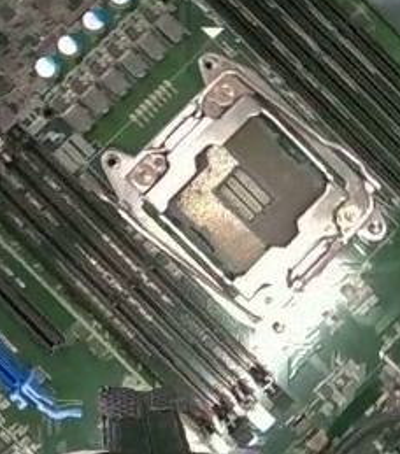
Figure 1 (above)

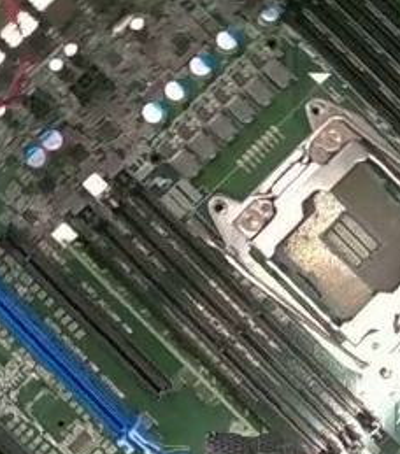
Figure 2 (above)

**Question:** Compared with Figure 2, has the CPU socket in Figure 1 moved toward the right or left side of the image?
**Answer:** Left

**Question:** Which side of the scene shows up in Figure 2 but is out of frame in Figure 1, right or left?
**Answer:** Left

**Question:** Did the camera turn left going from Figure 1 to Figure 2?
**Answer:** Yes

